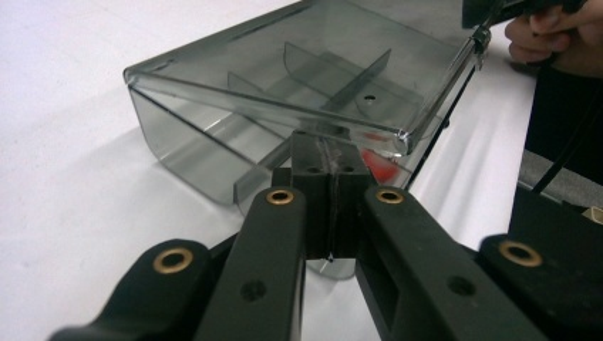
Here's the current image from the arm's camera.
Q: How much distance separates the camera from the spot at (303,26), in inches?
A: About 8.6in.
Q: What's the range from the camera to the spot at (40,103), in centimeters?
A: About 18.0cm.
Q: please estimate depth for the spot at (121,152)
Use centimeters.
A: About 16.6cm.
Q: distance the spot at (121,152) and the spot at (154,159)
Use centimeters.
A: About 1.8cm.
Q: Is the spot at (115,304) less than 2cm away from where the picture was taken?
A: No.
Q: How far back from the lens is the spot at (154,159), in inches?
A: About 6.6in.
